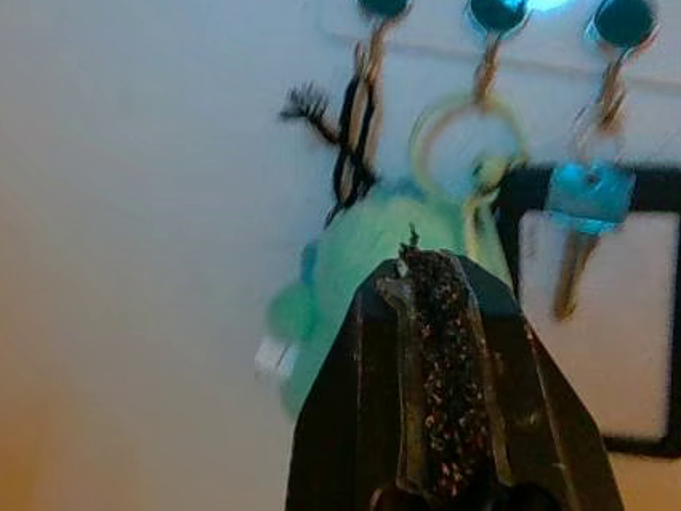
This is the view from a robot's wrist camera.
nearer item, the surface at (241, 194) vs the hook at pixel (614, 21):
The hook at pixel (614, 21)
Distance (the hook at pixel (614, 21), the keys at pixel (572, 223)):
0.06 meters
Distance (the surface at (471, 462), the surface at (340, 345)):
0.02 meters
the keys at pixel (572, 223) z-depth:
0.19 meters
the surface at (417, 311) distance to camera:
0.09 meters
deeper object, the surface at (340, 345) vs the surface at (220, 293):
The surface at (220, 293)
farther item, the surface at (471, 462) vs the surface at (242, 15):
The surface at (242, 15)
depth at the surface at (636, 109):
0.18 meters
